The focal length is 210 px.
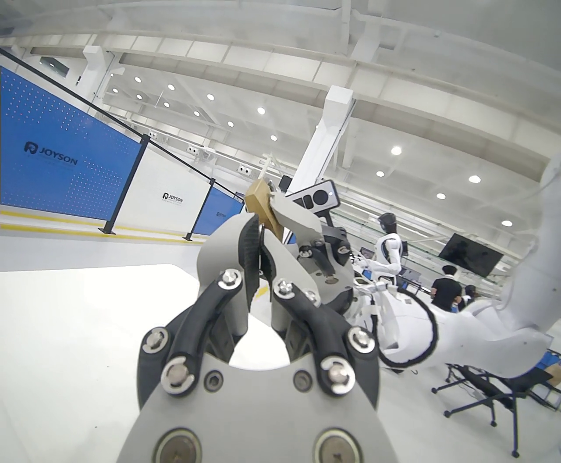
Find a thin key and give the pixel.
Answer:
(263,241)

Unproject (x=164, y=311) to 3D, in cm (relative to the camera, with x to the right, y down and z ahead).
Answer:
(-22.0, 16.9, 45.0)

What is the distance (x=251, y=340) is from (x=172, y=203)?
284.5 cm

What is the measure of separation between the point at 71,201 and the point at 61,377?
2.230 meters

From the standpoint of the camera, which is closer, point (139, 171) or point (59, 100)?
point (59, 100)

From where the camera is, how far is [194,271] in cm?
241.4

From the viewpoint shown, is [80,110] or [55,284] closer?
[55,284]

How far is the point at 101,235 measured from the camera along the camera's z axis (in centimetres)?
205.1

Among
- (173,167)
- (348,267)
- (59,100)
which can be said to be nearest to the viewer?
(348,267)

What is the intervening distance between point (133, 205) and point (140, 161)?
0.529 metres

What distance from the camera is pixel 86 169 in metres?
1.801

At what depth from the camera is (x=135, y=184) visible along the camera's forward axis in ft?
7.580

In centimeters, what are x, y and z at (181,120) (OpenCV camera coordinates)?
(-245.3, -331.2, 602.2)

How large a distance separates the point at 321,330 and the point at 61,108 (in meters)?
2.300

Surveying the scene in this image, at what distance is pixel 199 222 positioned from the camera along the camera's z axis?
3.680 m

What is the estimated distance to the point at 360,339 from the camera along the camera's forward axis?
69 mm

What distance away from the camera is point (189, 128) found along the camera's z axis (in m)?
6.016

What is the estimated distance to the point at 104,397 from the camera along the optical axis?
230 millimetres
